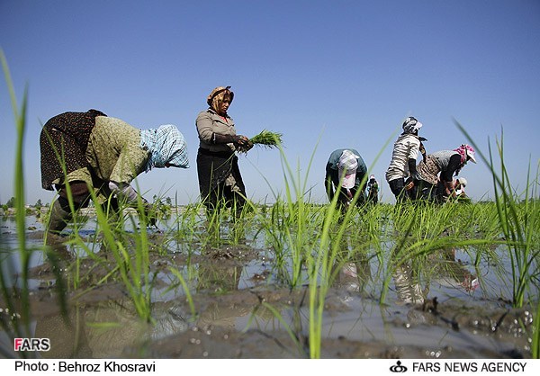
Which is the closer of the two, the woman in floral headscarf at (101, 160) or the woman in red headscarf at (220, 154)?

The woman in floral headscarf

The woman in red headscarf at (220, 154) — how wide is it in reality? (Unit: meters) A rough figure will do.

About 0.52 m

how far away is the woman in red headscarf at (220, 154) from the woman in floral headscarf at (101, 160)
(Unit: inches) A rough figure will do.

About 45 in

